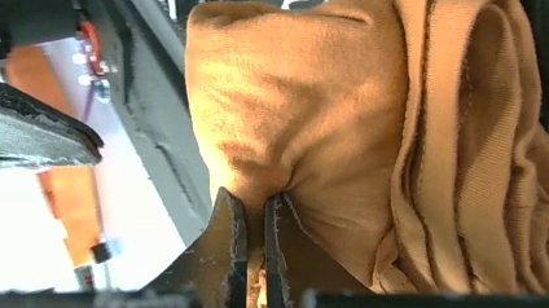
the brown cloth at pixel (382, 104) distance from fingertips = 5.3 centimetres
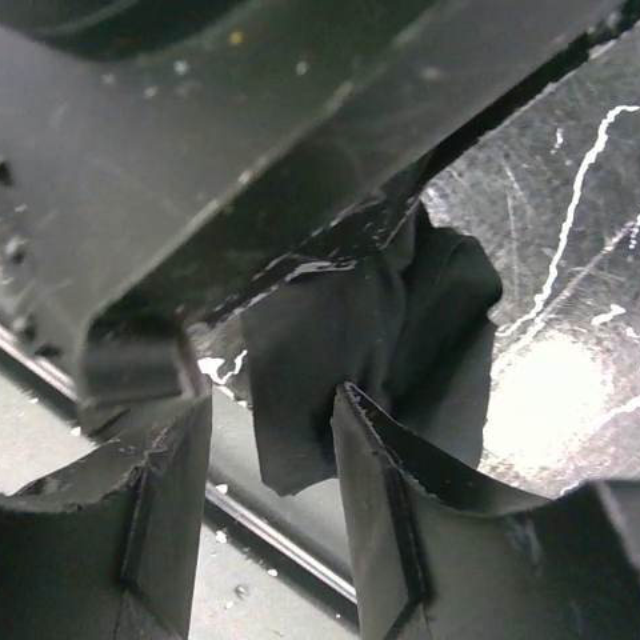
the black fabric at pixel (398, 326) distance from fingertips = 4.1 centimetres
